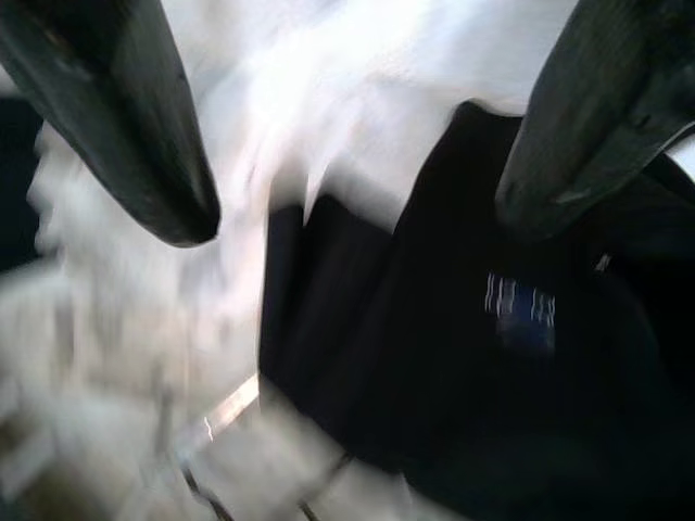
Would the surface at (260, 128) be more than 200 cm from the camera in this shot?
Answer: no
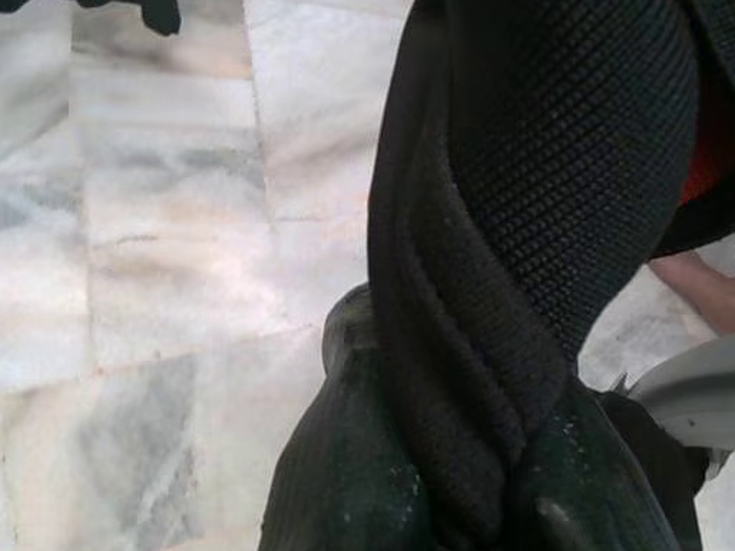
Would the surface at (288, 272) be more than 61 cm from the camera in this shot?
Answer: yes
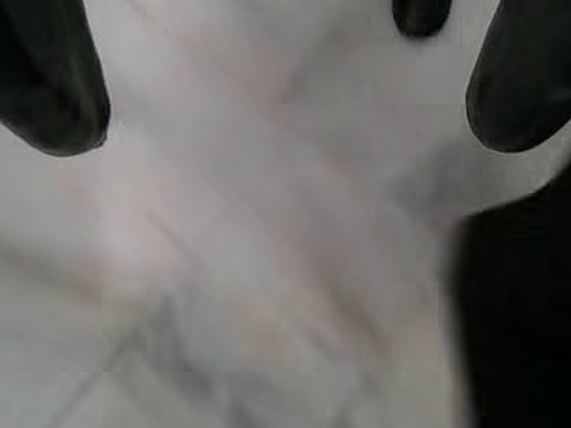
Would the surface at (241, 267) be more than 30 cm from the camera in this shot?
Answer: yes
